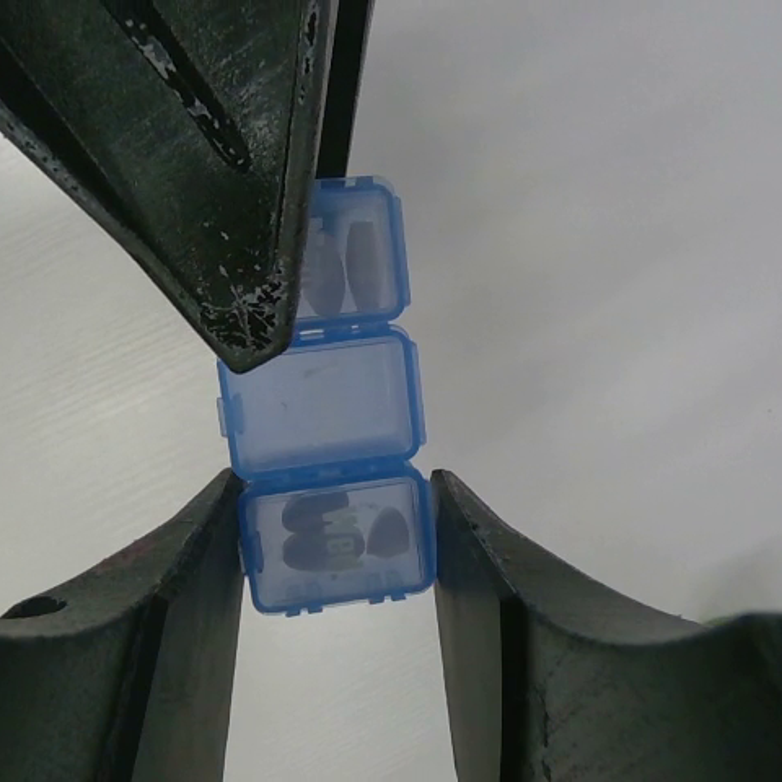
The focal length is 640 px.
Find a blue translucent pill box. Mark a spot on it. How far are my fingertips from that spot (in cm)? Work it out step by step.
Where the fingertips would meet: at (343, 483), depth ≈ 14.9 cm
Blue translucent pill box: at (321, 424), depth ≈ 12.5 cm
Ahead = object depth − fingertip depth = 12.5 − 14.9 = -2.4 cm
Right of the fingertips ≈ -0.4 cm
Down from the fingertips ≈ -1.5 cm
Total distance = √(ahead² + right² + down²) = √((-2.4)² + (-0.4)² + (-1.5)²) = 2.9 cm
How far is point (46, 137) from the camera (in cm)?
9.0
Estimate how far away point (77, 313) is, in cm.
30.4
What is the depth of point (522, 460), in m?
0.328
